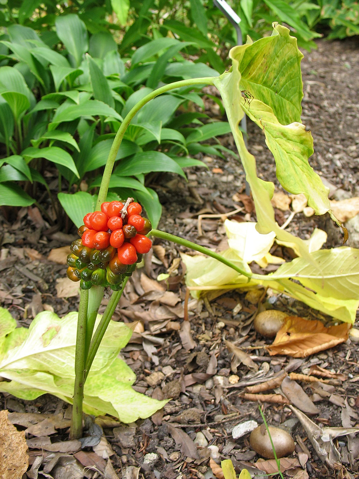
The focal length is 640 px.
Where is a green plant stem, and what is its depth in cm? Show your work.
Position in the image: (79, 367)
Opposite edges: (77, 438), (84, 289)
Size in the image = √((84 − 77)² + (438 − 289)²) = 149 px
Physical size ≈ 10.5 cm
Depth = focal length × physical size / size in the image = 640 × 10.5 / 149 = 45.1 cm
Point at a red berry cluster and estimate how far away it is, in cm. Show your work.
Position in the image: (109, 245)
Opposite edges: (80, 286), (139, 205)
Size in the image = √((139 − 80)² + (286 − 205)²) = 100 px
Physical size ≈ 6.3 cm
Depth = focal length × physical size / size in the image = 640 × 6.3 / 100 = 40.3 cm
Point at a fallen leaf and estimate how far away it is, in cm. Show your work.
Position in the image: (306, 337)
Opposite edges: (266, 347), (348, 331)
Size in the image = √((348 − 266)² + (347 − 331)²) = 84 px
Physical size ≈ 7.5 cm
Depth = focal length × physical size / size in the image = 640 × 7.5 / 84 = 57.1 cm
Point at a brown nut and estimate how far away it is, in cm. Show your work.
Position in the image: (277, 439)
Opposite edges: (249, 436), (294, 447)
Size in the image = √((294 − 249)² + (447 − 436)²) = 46 px
Physical size ≈ 3.5 cm
Depth = focal length × physical size / size in the image = 640 × 3.5 / 46 = 48.7 cm
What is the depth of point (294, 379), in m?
0.557
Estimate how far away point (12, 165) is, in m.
0.648
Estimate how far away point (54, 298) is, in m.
0.637
